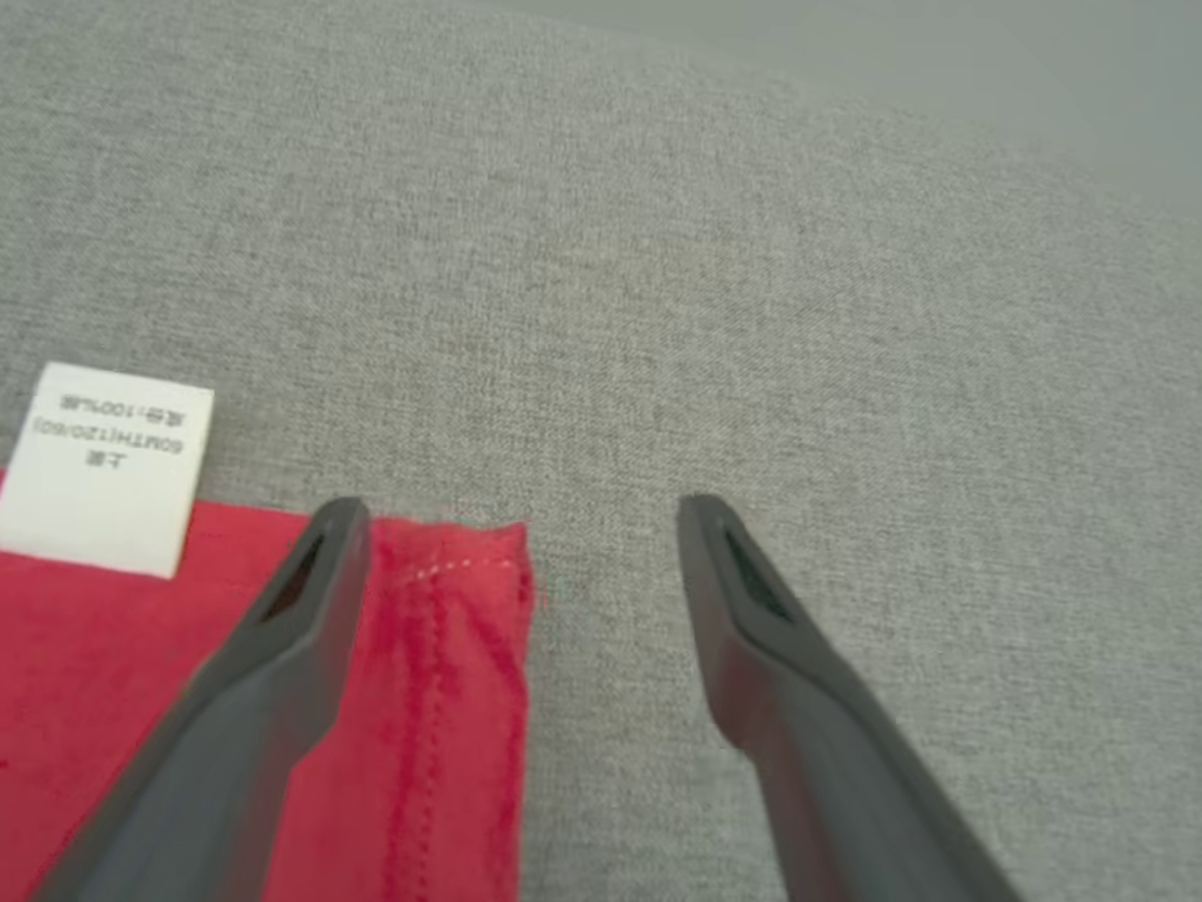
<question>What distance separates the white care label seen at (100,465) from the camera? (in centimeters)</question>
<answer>12.2 centimeters</answer>
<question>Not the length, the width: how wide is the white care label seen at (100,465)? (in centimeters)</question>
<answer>2.8 centimeters</answer>
